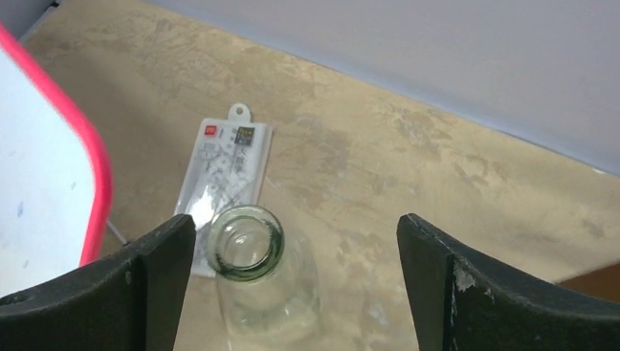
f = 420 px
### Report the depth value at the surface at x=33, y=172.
201 millimetres

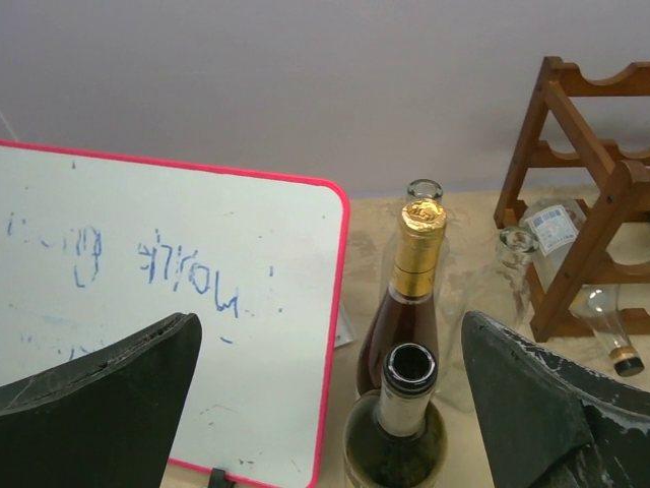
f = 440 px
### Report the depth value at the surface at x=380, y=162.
699 millimetres

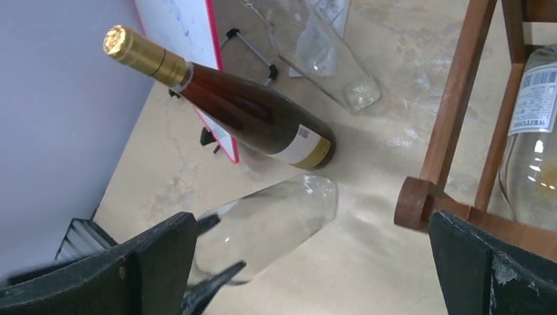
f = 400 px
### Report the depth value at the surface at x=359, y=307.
484 millimetres

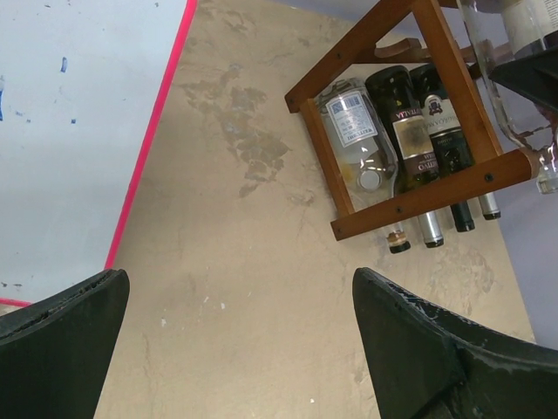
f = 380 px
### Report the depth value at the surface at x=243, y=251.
471 millimetres

